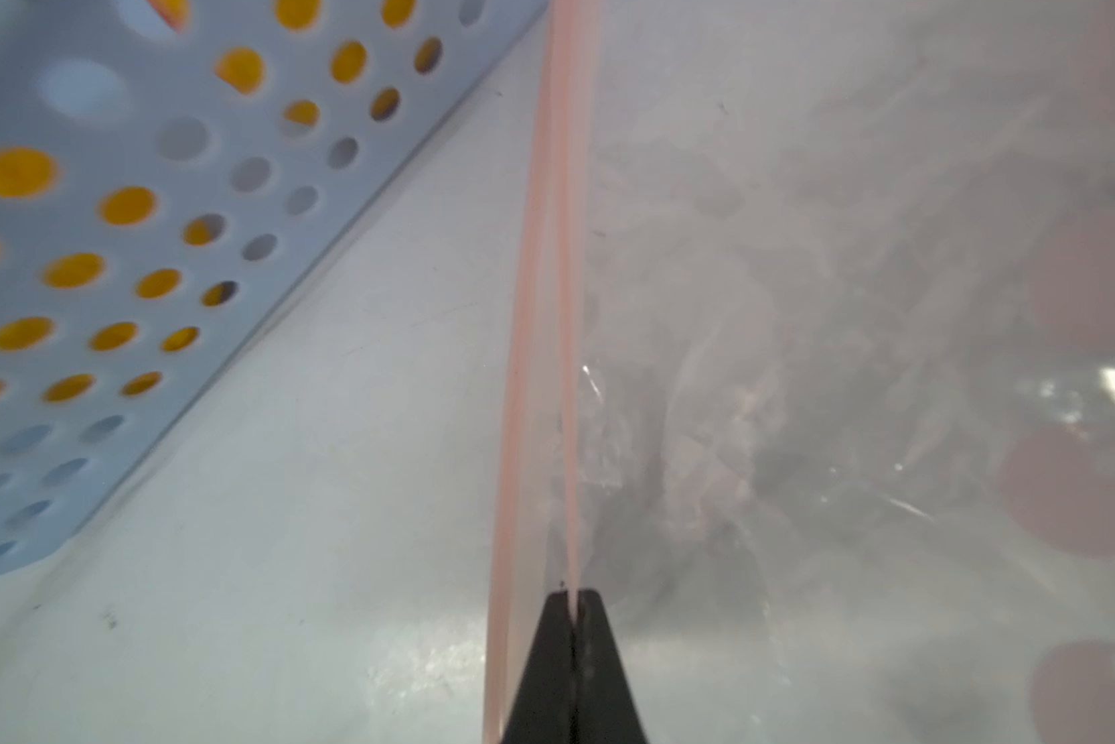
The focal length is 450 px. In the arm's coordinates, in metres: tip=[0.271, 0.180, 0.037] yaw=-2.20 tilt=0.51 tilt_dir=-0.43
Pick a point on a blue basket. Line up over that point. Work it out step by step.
Blue basket: at (221, 119)
Spot straight below the gripper: (582, 575)
Error right in the image ~ -0.064 m
Error up in the image ~ 0.092 m
Image right, in the arm's axes = (cos(yaw), sin(yaw)) = (cos(-2.20), sin(-2.20)) = (-0.589, -0.808)
Image up, in the arm's axes = (-sin(yaw), cos(yaw)) = (0.808, -0.589)
Move = error right * image right + error up * image up = -0.064 * (-0.589, -0.808) + 0.092 * (0.808, -0.589) = (0.112, -0.002) m
Target = tip + move = (0.271, 0.180) + (0.112, -0.002) = (0.383, 0.178) m
Distance to move = sqrt(0.112**2 + (-0.002)**2) = 0.112 m
Lined up to begin with (within 0.02 m)? 0.112 >= 0.02, so no
